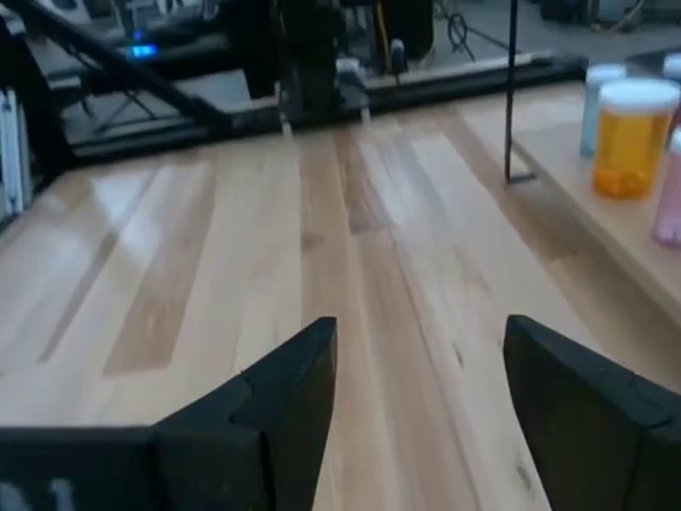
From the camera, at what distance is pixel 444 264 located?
341mm

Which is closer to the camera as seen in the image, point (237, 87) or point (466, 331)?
point (466, 331)

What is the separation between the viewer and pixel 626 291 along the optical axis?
0.284 meters

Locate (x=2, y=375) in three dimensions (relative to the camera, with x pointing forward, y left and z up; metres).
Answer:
(0.328, 0.229, -0.082)

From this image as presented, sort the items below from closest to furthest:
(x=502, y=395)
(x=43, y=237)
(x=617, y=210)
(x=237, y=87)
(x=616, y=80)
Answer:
(x=502, y=395)
(x=617, y=210)
(x=616, y=80)
(x=43, y=237)
(x=237, y=87)

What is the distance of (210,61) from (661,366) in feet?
3.147

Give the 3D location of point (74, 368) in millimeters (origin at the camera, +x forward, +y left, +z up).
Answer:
(321, 177, -76)

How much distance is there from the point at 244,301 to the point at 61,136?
451mm

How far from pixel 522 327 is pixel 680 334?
0.224 meters

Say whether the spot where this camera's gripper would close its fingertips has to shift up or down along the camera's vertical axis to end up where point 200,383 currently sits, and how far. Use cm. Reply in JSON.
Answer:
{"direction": "down", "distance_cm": 6.0}

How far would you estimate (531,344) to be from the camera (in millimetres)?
84

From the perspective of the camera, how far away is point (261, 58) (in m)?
0.962

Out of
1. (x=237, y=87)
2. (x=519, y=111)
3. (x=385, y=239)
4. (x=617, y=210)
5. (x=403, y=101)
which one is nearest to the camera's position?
(x=617, y=210)

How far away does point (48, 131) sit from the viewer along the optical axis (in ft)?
2.040

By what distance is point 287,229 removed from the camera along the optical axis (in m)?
0.426

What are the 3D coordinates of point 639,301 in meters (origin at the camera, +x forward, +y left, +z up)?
(0.275, -0.190, -0.029)

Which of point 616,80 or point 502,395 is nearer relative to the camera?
point 502,395

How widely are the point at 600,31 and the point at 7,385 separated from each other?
536.3 cm

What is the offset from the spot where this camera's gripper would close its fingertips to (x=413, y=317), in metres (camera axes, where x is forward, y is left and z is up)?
(0.194, -0.029, -0.022)

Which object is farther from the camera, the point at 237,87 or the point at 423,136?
the point at 237,87

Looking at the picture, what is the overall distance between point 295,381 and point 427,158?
1.507ft

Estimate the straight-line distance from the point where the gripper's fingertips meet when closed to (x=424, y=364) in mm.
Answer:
169

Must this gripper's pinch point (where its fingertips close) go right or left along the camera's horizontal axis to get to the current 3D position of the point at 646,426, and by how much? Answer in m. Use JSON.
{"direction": "right", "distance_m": 0.019}

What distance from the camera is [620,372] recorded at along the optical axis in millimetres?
70

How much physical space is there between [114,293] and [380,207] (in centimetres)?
23.8

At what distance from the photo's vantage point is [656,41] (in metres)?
3.758

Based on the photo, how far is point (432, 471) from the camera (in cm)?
21.3
